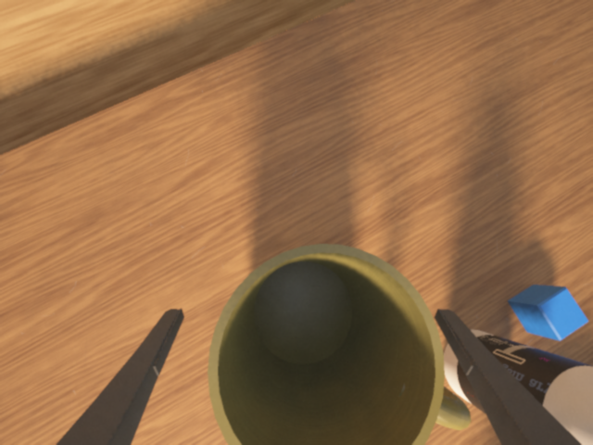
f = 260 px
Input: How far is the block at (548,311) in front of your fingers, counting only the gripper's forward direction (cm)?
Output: roughly 4.7 centimeters
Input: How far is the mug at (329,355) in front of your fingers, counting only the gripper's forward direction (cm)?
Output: roughly 3.9 centimeters
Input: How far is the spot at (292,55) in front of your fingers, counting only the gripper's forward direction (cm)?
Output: roughly 19.6 centimeters
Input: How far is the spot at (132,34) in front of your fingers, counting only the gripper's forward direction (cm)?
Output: roughly 33.1 centimeters
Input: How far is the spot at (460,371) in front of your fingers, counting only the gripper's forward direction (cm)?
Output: roughly 2.6 centimeters
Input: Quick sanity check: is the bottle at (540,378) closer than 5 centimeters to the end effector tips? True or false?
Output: false
